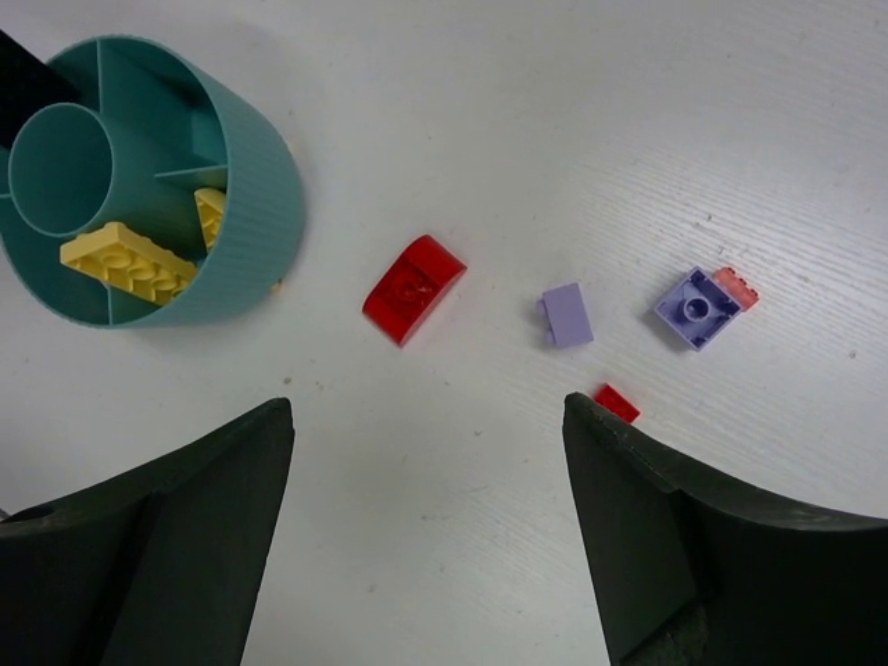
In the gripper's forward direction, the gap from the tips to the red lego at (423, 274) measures 5.8 inches.
